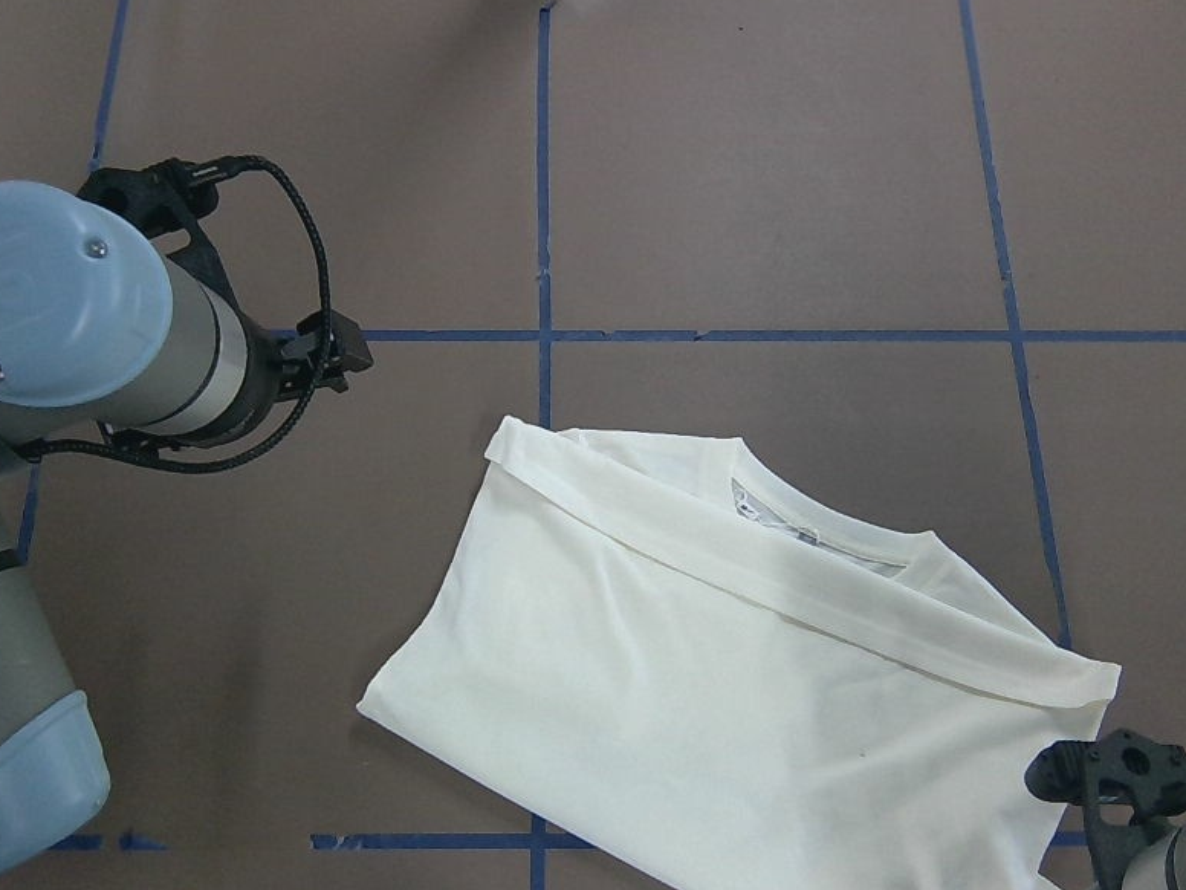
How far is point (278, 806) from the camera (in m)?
0.764
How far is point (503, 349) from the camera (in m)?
0.894
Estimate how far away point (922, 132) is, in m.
0.980
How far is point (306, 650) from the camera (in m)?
0.805
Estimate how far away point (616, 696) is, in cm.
78.0
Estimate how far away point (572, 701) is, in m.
0.769
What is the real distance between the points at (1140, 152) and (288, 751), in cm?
90.1
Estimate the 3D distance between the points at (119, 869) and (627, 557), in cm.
42.1
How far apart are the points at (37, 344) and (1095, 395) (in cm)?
81.3
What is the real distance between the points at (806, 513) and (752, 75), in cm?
42.9
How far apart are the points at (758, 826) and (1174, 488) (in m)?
0.437
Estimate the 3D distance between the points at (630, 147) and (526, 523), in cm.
37.6
